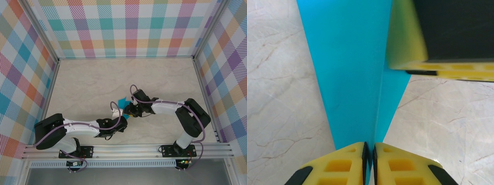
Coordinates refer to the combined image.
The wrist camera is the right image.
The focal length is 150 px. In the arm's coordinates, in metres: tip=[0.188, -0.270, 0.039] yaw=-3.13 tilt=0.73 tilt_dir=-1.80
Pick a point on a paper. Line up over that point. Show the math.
Paper: pixel (351, 77)
Spot straight below the gripper: (362, 146)
Gap right in the image ≈ -0.010 m
Gap up in the image ≈ 0.054 m
Image right, in the arm's axes = (cos(yaw), sin(yaw)) = (cos(-3.13), sin(-3.13)) = (-1.000, -0.012)
Image up, in the arm's axes = (-sin(yaw), cos(yaw)) = (0.012, -1.000)
Move = gap right × image right + gap up × image up = -0.010 × (-1.000, -0.012) + 0.054 × (0.012, -1.000) = (0.011, -0.054) m
Target = tip + move = (0.188, -0.270) + (0.011, -0.054) = (0.199, -0.324) m
Distance to move = √(0.011² + (-0.054)²) = 0.055 m
Lined up to begin with (within 0.02 m)? 0.055 ≥ 0.02, so no
